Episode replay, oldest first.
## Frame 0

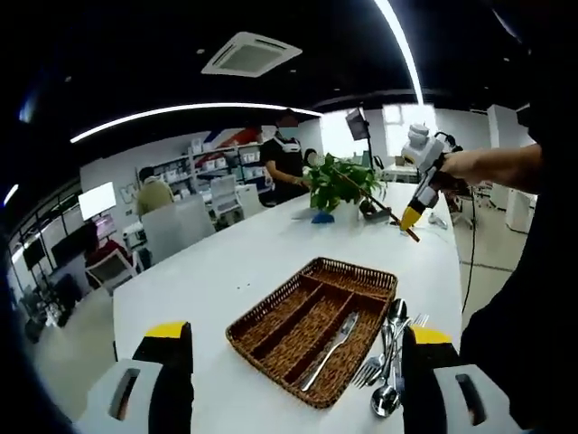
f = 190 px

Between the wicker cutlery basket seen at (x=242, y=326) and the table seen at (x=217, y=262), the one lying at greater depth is the table.
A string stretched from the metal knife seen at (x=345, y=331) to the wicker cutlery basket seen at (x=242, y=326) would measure 22.3 cm.
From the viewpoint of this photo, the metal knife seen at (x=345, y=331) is 35.0 cm away.
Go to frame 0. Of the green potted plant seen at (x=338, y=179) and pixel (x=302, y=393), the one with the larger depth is the green potted plant seen at (x=338, y=179).
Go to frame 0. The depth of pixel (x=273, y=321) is 40.6 cm.
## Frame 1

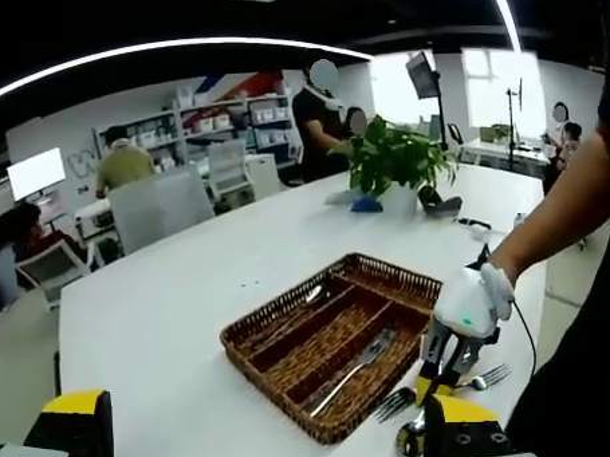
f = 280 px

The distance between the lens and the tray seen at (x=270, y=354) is 40.7 cm.
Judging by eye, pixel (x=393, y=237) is 80.0 cm from the camera.
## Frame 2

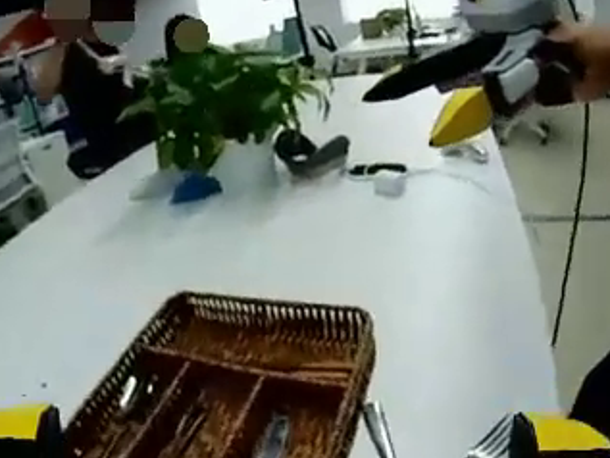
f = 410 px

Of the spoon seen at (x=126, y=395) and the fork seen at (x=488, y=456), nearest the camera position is the fork.
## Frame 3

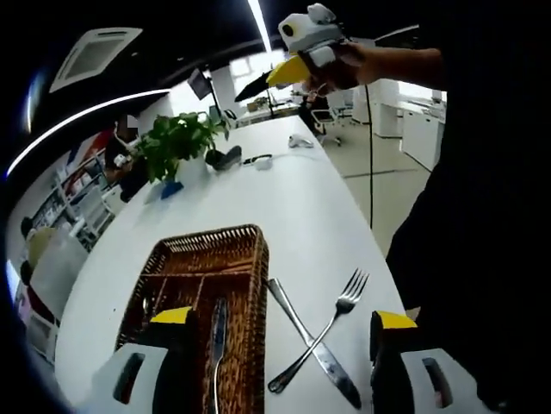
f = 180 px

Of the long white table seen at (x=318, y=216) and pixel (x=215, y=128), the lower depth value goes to the long white table seen at (x=318, y=216).
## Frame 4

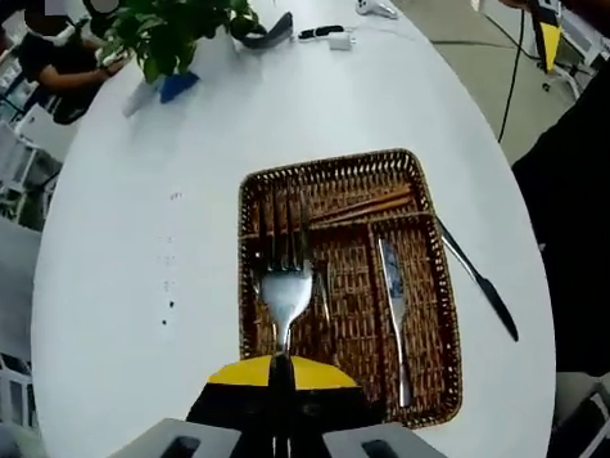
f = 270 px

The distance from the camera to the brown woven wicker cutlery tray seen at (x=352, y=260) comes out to 35.3 cm.
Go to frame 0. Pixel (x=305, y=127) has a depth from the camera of 565.6 cm.
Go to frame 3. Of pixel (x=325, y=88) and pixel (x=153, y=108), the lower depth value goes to pixel (x=325, y=88).
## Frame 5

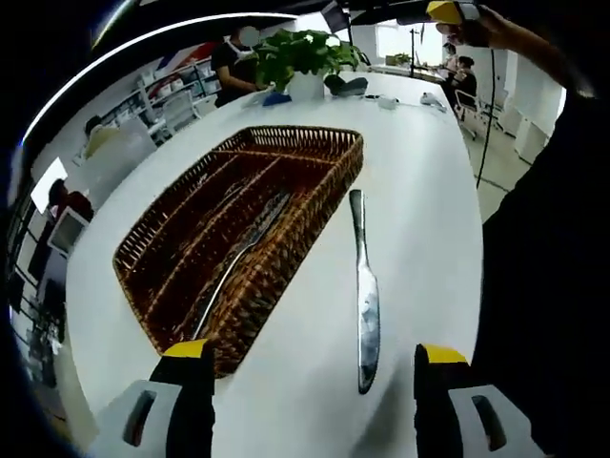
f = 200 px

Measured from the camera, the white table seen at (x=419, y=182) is 25.8 cm away.
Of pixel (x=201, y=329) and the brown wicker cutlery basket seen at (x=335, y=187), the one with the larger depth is the brown wicker cutlery basket seen at (x=335, y=187).
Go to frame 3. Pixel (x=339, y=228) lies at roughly 33.6 cm from the camera.
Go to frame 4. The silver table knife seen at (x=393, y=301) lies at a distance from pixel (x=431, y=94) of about 38.9 cm.
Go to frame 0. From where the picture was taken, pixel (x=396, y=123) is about 415.4 cm away.
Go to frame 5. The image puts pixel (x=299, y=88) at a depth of 55.2 cm.
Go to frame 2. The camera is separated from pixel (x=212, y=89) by 68.6 cm.
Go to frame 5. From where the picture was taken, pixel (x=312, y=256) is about 20.6 cm away.
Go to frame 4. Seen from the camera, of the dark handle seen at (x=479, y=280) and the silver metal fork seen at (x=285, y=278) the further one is the dark handle.
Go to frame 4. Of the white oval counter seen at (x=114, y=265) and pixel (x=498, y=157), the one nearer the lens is pixel (x=498, y=157).
